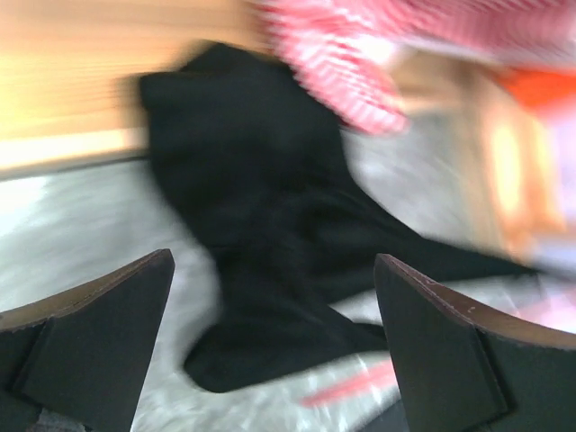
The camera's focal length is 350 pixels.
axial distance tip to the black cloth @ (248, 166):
143 mm
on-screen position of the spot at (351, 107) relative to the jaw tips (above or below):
above
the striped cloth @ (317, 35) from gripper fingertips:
211 mm
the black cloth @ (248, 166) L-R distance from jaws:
28 mm to the left
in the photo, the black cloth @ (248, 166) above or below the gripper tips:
above
